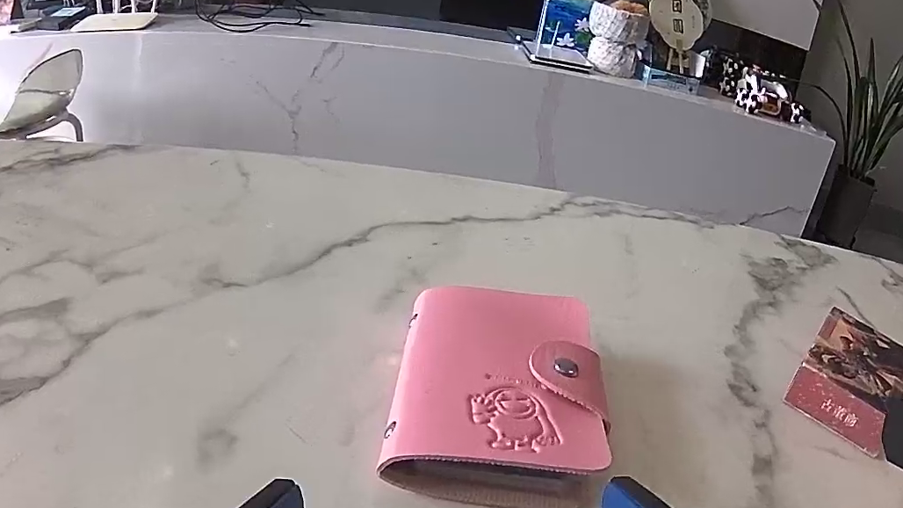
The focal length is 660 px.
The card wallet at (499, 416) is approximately 75 mm in width.
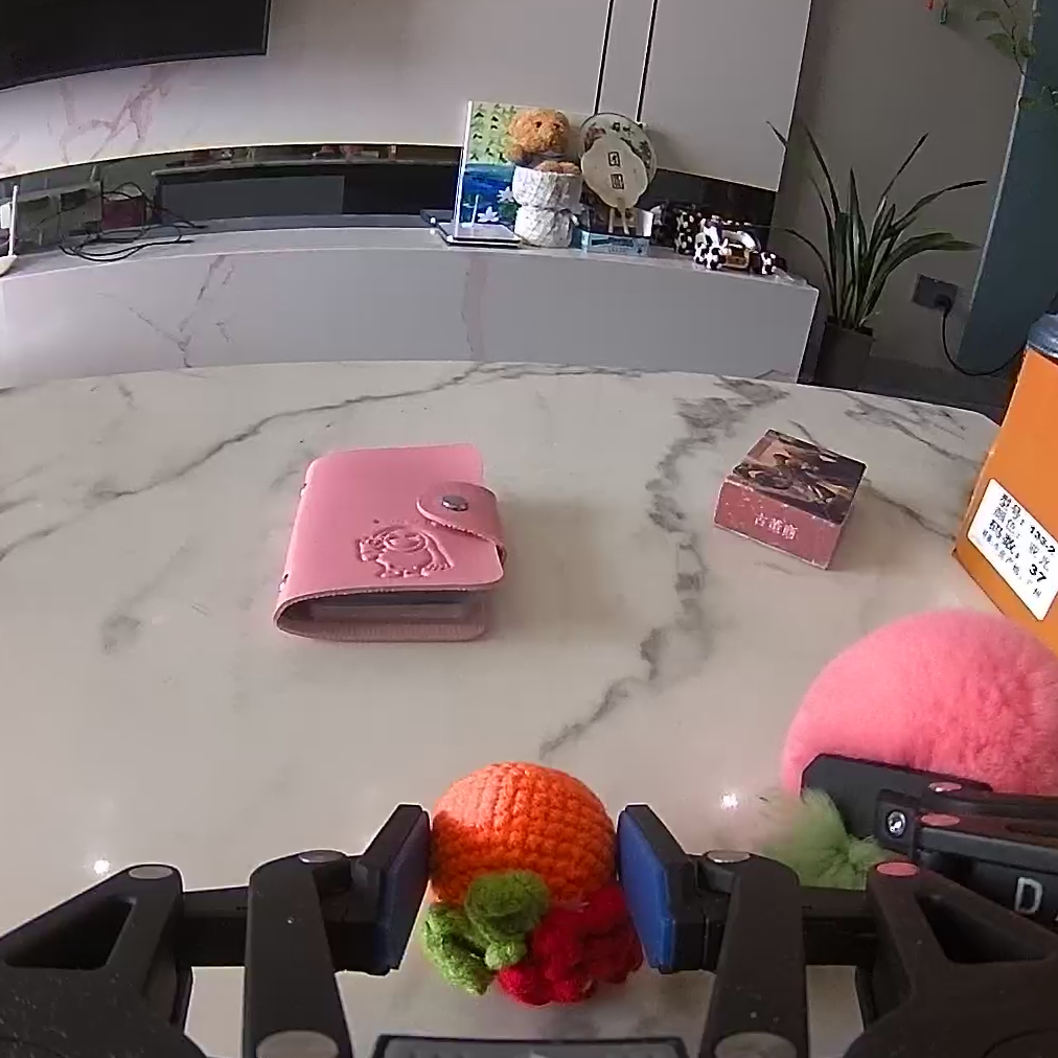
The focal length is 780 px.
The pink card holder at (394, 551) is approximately 75 mm in width.
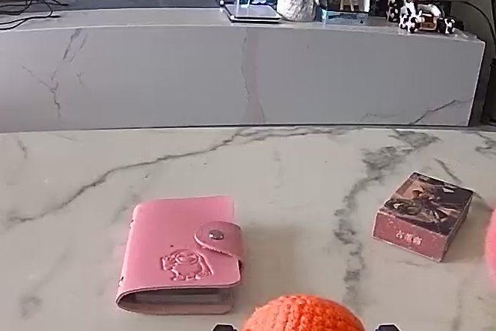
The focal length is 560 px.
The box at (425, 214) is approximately 58 mm in width.
